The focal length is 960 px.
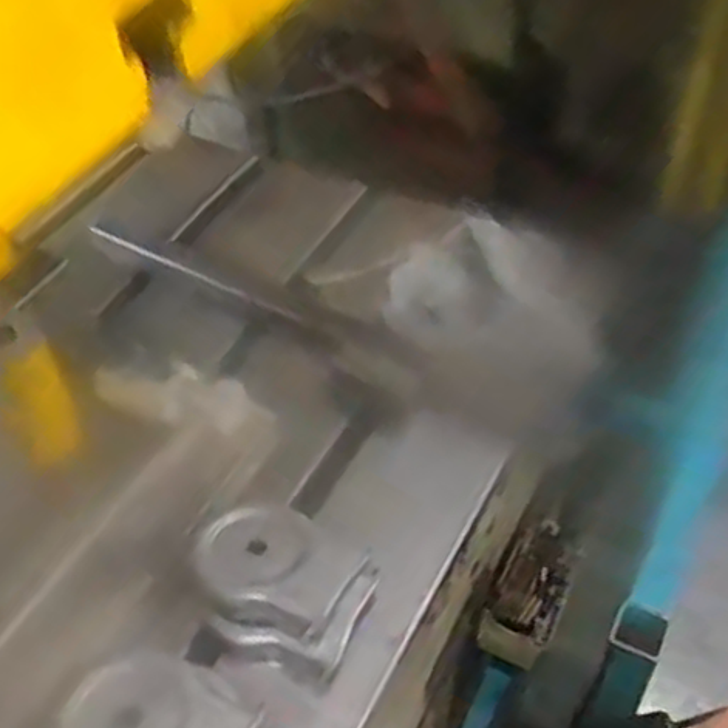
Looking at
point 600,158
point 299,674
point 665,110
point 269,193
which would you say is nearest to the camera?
point 299,674

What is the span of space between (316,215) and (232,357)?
34.9 centimetres

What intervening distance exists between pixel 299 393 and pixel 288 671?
0.297 metres

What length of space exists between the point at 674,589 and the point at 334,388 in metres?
0.648

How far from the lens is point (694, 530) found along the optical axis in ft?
4.100

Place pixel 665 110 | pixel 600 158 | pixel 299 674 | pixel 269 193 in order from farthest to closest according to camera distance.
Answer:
pixel 269 193 → pixel 600 158 → pixel 665 110 → pixel 299 674

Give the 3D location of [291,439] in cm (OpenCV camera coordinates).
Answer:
(-6.8, 7.1, 89.7)

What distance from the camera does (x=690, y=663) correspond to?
44.10 inches

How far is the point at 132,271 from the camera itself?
1.012m

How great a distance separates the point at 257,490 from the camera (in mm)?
885

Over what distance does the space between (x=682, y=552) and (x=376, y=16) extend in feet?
2.613

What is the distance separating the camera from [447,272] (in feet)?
3.092

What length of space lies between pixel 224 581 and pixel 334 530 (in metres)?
0.100

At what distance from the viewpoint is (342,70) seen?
1.005 meters

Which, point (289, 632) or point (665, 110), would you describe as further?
point (665, 110)

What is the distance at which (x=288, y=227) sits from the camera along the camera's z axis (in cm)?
122.4

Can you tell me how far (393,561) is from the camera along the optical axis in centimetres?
89.6

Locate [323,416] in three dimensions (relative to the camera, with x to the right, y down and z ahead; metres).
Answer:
(-0.038, 0.049, 0.898)

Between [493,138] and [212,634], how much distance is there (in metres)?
0.558

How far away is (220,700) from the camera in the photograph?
2.041 ft

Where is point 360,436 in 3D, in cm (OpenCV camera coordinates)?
(-0.3, 6.8, 89.9)

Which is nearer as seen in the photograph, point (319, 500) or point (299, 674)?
point (299, 674)

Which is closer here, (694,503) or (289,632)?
(289,632)
